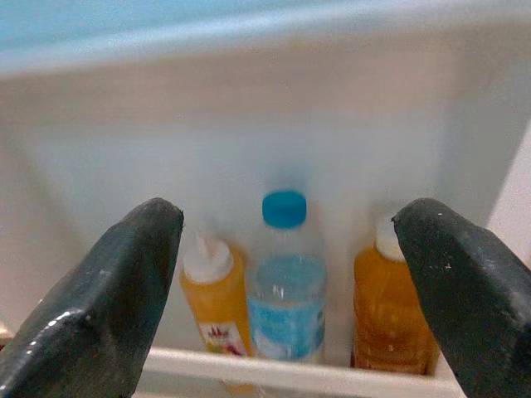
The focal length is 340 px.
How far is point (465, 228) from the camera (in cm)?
7.5
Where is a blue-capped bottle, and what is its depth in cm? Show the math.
Position in the image: (286, 273)
Endpoints: (246, 276), (325, 276)
Span in pixels = 325 − 246 = 79 px
Actual span ≈ 5.9 cm
Depth = focal length × actual span ÷ span in pixels = 340 × 5.9 ÷ 79 = 25.4 cm
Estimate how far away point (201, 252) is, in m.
0.266
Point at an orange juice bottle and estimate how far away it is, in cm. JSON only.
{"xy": [393, 339], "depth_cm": 23.5}
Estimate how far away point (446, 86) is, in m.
0.192
